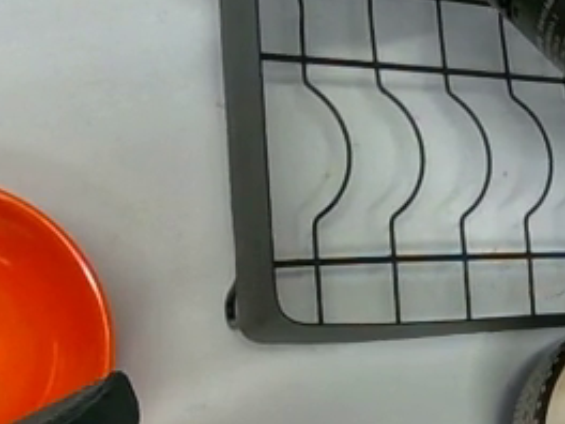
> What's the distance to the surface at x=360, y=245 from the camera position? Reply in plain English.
37.3 cm or so.
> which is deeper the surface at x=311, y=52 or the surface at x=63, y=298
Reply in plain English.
The surface at x=311, y=52, it's more distant.
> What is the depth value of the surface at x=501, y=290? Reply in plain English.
Its depth is about 38.6 cm.
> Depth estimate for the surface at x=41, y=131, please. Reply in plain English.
It's roughly 35.5 cm from the lens.
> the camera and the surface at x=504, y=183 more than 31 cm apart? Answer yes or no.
yes
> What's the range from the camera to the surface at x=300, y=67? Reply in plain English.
Estimated at 38.4 cm.
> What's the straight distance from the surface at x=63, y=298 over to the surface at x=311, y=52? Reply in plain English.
Approximately 15.9 cm.
